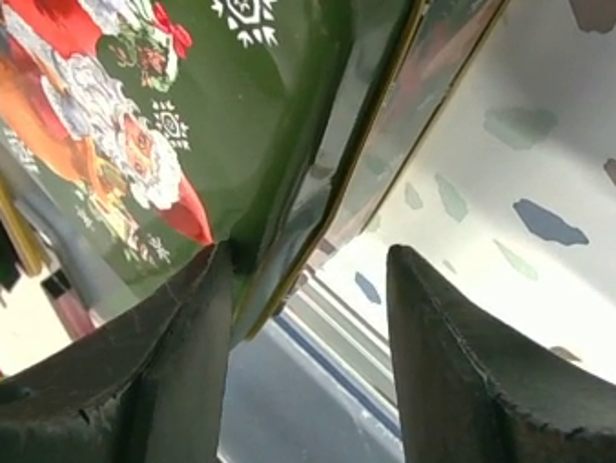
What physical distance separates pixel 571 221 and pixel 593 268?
14 mm

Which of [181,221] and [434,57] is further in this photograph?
[181,221]

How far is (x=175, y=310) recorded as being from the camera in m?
0.107

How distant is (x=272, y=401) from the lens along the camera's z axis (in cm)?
46.6

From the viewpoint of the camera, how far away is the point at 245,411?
1.794 ft

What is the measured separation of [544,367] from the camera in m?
0.085

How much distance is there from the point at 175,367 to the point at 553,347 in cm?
14.3

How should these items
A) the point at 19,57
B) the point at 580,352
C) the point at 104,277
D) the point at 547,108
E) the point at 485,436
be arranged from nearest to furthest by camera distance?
the point at 485,436 < the point at 547,108 < the point at 19,57 < the point at 580,352 < the point at 104,277

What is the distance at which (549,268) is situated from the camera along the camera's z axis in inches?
7.31

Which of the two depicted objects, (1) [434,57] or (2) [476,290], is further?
(2) [476,290]

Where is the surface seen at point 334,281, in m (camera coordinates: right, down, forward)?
(0.011, 0.020, 0.294)

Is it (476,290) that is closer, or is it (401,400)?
(401,400)

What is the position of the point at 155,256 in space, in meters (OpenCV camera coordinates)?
(-0.040, 0.006, 0.189)

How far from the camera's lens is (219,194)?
13.6cm

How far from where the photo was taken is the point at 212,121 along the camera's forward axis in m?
0.121

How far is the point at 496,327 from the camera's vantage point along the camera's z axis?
0.100 metres

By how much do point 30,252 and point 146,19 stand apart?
2.403 feet

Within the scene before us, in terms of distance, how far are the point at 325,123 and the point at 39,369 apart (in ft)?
0.164

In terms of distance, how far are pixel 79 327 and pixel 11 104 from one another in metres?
0.748

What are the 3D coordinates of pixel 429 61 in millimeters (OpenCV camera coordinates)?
(20, -28, 116)

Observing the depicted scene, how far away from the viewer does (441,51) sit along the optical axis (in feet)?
0.386

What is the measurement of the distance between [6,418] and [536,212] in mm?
139

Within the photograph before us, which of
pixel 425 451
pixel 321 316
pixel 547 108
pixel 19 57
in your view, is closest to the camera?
pixel 425 451
